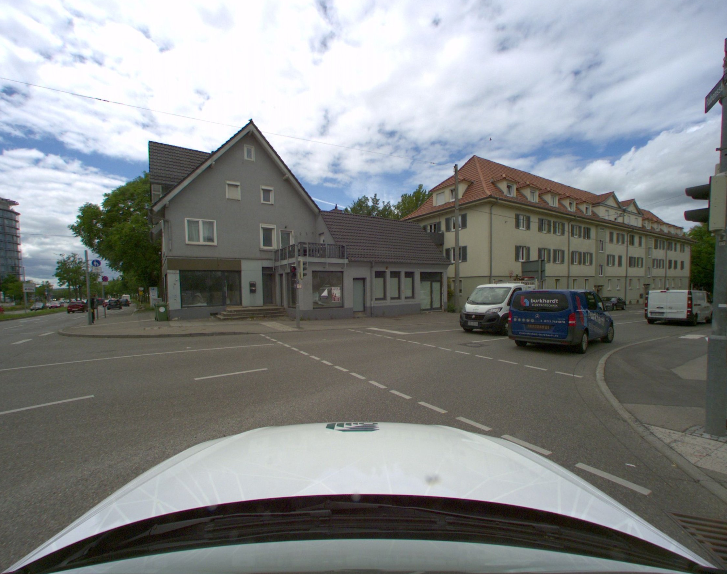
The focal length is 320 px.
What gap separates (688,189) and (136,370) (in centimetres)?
929

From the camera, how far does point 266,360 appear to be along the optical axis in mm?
7541

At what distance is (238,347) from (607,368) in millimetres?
9355

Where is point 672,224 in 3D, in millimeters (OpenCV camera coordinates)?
(51539, -10162, 56396)

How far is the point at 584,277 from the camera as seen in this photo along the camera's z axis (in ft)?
121

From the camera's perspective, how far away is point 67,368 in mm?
6508

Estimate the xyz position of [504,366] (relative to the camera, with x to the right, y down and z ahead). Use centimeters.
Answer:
(324, 184, 744)

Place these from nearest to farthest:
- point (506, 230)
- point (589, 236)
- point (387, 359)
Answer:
point (387, 359)
point (506, 230)
point (589, 236)

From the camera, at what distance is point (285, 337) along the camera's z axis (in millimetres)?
11609

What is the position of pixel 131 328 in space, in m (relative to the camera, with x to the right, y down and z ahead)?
(-10.51, 1.85, 13.71)

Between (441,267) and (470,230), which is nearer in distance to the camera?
(441,267)

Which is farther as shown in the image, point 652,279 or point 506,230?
point 652,279

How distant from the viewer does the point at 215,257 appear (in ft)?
61.5

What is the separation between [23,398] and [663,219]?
276ft

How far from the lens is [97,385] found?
5.26 meters

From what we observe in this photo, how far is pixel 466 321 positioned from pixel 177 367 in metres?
10.8

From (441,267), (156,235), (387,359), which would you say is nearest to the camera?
(387,359)

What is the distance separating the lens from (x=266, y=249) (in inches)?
808

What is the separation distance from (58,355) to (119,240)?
25723 mm

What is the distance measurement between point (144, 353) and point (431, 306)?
61.4ft

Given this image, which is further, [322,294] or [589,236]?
[589,236]

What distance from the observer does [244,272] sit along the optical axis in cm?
1969

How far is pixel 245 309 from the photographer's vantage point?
60.6 feet
